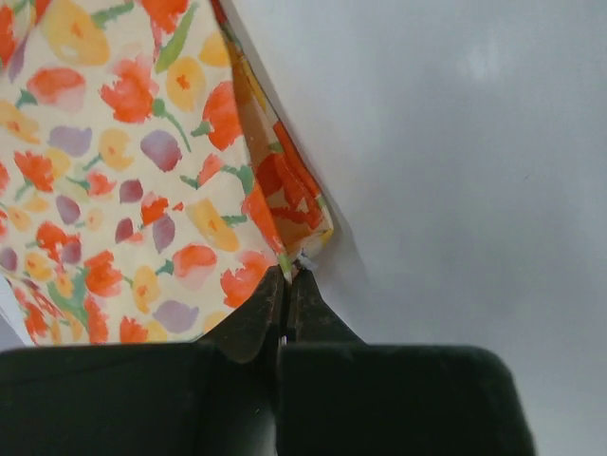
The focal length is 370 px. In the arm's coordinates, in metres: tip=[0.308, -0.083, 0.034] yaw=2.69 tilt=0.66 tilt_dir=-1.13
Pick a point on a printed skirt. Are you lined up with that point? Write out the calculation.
Printed skirt: pixel (115, 171)
Going straight down, the gripper lands at: (315, 252)
Gap right in the image ≈ -0.101 m
Gap up in the image ≈ 0.028 m
Image right, in the arm's axes = (cos(yaw), sin(yaw)) = (cos(2.69), sin(2.69)) = (-0.900, 0.436)
Image up, in the arm's axes = (-sin(yaw), cos(yaw)) = (-0.436, -0.900)
Move = gap right × image right + gap up × image up = -0.101 × (-0.900, 0.436) + 0.028 × (-0.436, -0.900) = (0.079, -0.069) m
Goal = tip + move = (0.308, -0.083) + (0.079, -0.069) = (0.387, -0.152) m
Length of the move = √(0.079² + (-0.069)²) = 0.105 m
Lined up (within 0.02 m)? 0.105 ≥ 0.02, so no
